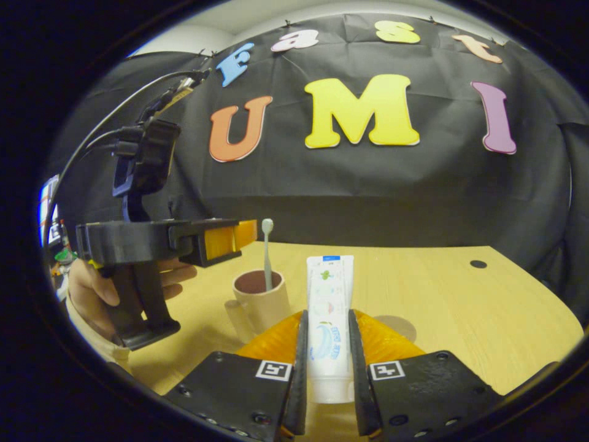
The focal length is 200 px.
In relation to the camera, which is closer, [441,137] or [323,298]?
[323,298]

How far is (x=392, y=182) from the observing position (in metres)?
0.516

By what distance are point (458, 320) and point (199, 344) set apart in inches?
17.26

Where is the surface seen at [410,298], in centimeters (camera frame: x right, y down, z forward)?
(21.8, 17.3, 30.3)

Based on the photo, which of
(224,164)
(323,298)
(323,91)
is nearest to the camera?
(323,298)

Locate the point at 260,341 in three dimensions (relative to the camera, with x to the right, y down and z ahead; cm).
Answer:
(-2.4, 7.8, 9.3)

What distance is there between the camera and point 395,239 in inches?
22.23

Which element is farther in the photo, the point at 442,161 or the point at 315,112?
the point at 315,112

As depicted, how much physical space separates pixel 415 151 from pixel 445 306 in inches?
18.83

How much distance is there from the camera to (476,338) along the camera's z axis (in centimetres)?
14.2

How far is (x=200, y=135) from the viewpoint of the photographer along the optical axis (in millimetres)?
785

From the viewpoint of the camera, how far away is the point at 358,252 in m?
0.569

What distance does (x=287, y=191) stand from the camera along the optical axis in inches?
25.72

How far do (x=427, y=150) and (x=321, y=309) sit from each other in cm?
57.3

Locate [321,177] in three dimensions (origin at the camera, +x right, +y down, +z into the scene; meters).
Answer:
(0.081, -0.156, 0.606)

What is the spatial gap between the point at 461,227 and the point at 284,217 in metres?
0.599

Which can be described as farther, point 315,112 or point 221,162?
point 221,162

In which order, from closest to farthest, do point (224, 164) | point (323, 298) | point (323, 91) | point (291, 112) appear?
point (323, 298), point (323, 91), point (291, 112), point (224, 164)

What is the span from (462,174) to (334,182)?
0.409 meters

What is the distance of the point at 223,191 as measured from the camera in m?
0.767

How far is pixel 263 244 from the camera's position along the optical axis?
27.86 inches

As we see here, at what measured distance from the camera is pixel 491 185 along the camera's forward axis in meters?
0.361

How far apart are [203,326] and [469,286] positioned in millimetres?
553
